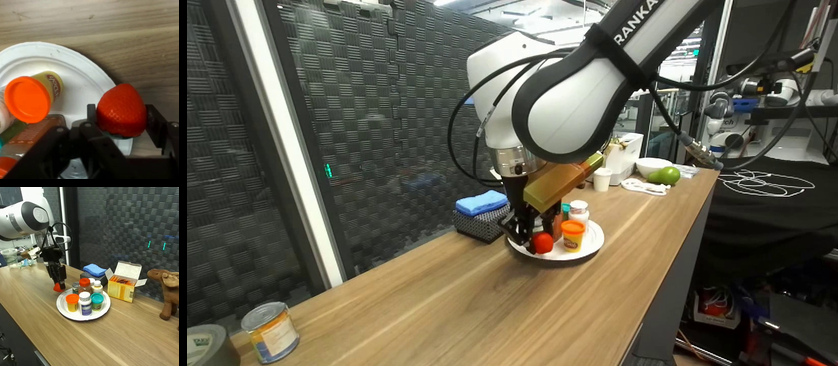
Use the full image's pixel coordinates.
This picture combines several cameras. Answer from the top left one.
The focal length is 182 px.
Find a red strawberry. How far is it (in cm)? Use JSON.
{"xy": [122, 107], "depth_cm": 14.7}
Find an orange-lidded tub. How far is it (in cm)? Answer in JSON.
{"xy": [28, 98], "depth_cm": 19.1}
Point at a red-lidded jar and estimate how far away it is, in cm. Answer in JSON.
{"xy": [34, 132], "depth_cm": 20.6}
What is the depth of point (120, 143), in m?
0.22
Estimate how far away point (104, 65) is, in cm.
21.2
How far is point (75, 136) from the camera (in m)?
0.12
